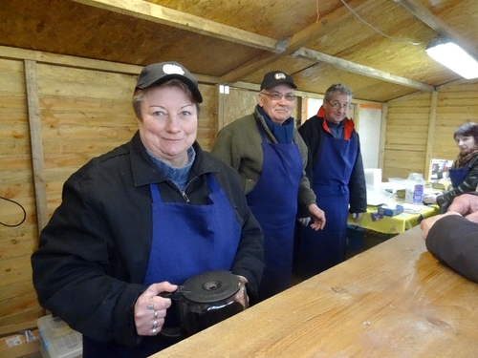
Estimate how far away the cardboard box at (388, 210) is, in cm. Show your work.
Edge pixels: (377, 210), (403, 210)
Actual size ≈ 19.1 cm
Apparent size = 403 - 377 = 26 px
Focal length ≈ 330 px
Distance = focal length · actual size / apparent size = 330 · 19.1 / 26 = 242.4 cm
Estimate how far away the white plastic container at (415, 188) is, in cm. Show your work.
Edge pixels: (416, 173), (413, 203)
Actual size ≈ 25.1 cm
Apparent size = √((416 - 413)² + (203 - 173)²) = 30 px
Distance = focal length · actual size / apparent size = 330 · 25.1 / 30 = 276.1 cm
